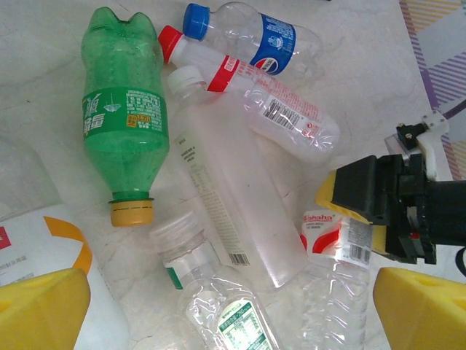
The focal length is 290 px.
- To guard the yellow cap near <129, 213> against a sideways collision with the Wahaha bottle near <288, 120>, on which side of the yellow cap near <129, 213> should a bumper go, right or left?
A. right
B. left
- A
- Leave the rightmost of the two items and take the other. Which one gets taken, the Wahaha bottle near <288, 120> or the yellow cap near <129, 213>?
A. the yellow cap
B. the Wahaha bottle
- A
